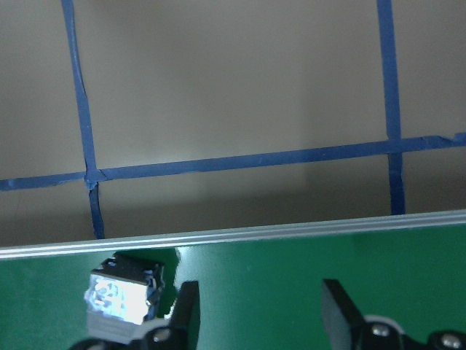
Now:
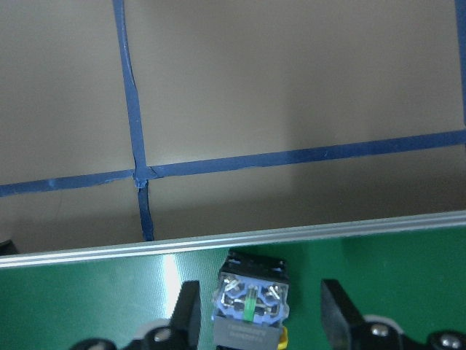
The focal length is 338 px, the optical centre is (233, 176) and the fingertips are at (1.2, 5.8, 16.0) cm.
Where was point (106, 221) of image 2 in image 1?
[60, 219]
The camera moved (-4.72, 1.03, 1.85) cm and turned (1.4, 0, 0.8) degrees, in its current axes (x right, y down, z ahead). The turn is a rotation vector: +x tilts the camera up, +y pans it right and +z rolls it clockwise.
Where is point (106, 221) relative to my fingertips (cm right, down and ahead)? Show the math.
Same point in image 1: (60, 219)
Lens distortion: small
Corrected for the turn = (60, 219) rotated by (-1.4, 0, -0.8) degrees = (60, 230)
Shift in x = 60 - 106 = -46 px
Pixels from centre = 60 - 233 = -173 px
Depth = (focal length * move right - pixels from centre * move ahead) / shift = (338 * (-4.72) - (-173) * 1.85) / (-46) = (-1595.36 - (-320.05)) / (-46) = -1275.31 / (-46) = 27.7 cm
Right of the camera = (x - centre x) * depth / focal length = (106 - 233) * 27.7 / 338 = -10.4 cm
Down from the camera = (y - centre y) * depth / focal length = (221 - 176) * 27.7 / 338 = 3.7 cm
Offset = (right, down, depth) - fingertips = (-10.4, 3.7, 27.7) - (1.2, 5.8, 16.0) = (-11.6, -2.1, 11.7) cm
Would closing now pinch that exact spot? no
